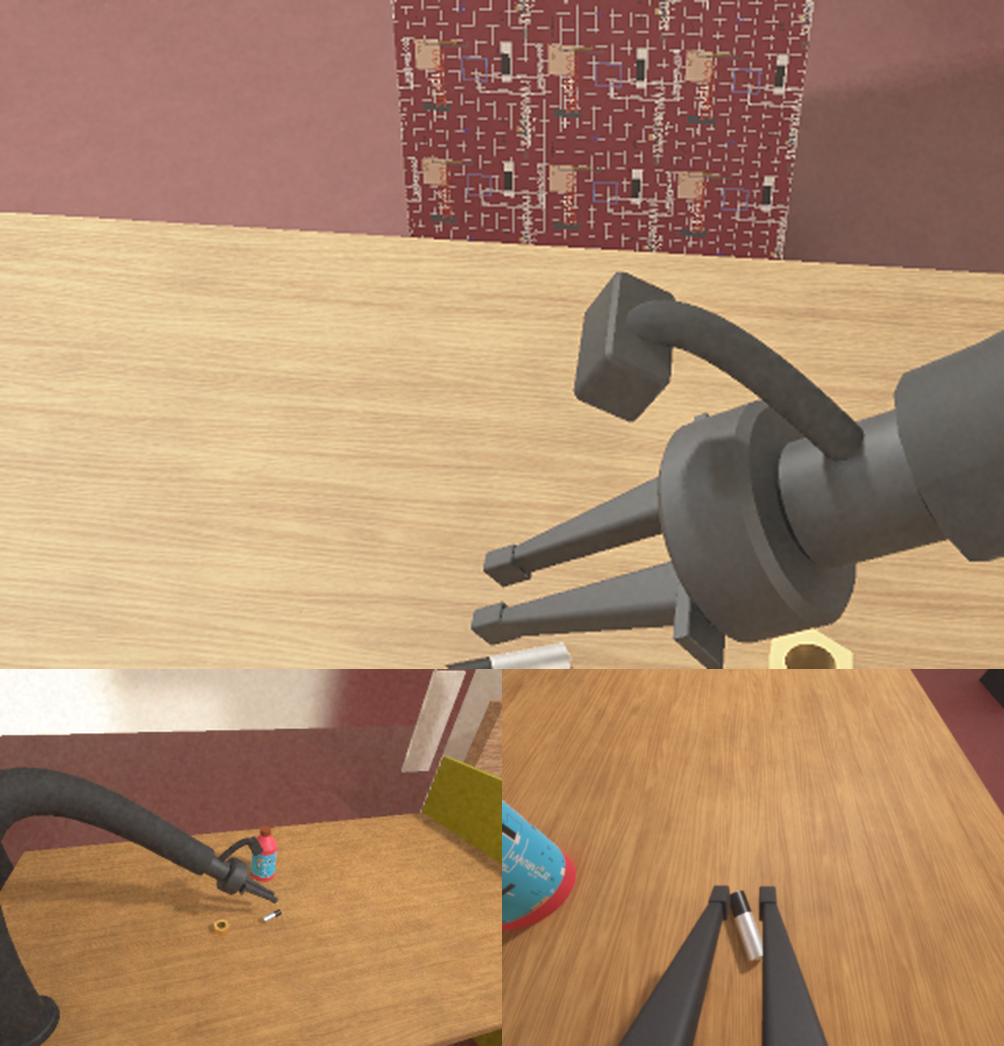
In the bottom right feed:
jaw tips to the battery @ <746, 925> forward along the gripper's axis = 2.0 centimeters
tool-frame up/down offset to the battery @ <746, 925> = down 4.0 centimeters
